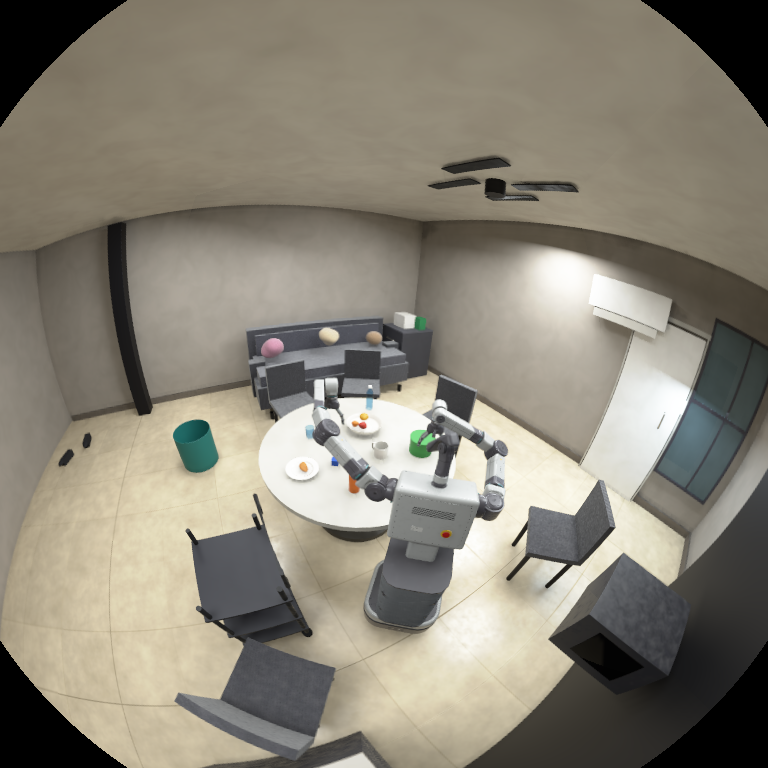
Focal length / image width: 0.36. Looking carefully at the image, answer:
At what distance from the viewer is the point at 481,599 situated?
5.020ft

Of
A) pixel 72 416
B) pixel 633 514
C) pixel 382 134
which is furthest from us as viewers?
pixel 72 416

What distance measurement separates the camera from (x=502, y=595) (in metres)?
1.540

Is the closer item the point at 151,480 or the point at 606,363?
the point at 151,480

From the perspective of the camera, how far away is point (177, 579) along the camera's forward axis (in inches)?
52.33

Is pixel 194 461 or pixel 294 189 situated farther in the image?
pixel 294 189

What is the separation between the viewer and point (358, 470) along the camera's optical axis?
3.769 feet

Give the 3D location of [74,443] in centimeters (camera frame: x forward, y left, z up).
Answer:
(213.8, 447.5, -86.0)

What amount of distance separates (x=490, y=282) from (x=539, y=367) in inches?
57.22

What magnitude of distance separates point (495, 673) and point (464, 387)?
253.2 centimetres

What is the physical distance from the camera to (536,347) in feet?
10.986

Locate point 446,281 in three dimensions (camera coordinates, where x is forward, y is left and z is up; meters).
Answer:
(4.543, -1.088, 1.785)

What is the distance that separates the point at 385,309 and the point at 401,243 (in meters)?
1.290

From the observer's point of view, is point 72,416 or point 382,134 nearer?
point 382,134

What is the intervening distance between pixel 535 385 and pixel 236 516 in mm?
3864

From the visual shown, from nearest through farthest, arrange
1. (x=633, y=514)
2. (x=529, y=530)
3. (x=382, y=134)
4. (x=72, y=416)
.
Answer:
(x=382, y=134)
(x=529, y=530)
(x=633, y=514)
(x=72, y=416)

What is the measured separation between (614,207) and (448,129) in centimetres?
152.9

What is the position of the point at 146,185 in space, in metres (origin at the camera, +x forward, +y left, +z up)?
(1.328, 2.061, 1.723)

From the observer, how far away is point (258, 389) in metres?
3.175

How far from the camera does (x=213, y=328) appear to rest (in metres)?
3.581

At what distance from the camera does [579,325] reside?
2.746 m

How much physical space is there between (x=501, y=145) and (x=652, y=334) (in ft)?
7.592

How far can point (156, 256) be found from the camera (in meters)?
2.657
